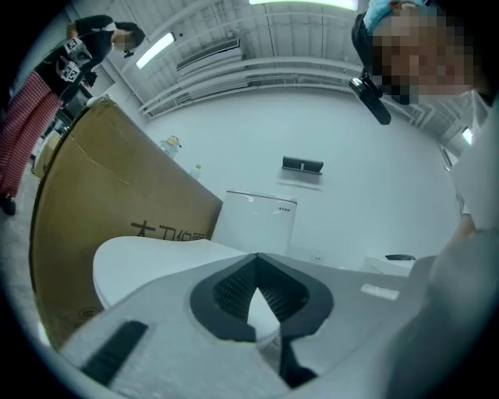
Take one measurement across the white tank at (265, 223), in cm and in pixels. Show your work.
Real size ≈ 34.1 cm
Edges: (219, 216), (291, 228)
Size in pixels = √((291 − 219)² + (228 − 216)²) = 73 px
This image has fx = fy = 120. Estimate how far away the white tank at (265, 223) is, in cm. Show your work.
Depth = focal length × real size ÷ size in pixels = 120 × 34.1 ÷ 73 = 56.1 cm
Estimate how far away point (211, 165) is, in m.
1.056
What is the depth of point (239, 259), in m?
0.097
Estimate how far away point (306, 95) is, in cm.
128.5
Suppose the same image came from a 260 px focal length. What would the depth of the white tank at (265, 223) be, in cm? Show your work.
Depth = focal length × real size ÷ size in pixels = 260 × 34.1 ÷ 73 = 121.5 cm
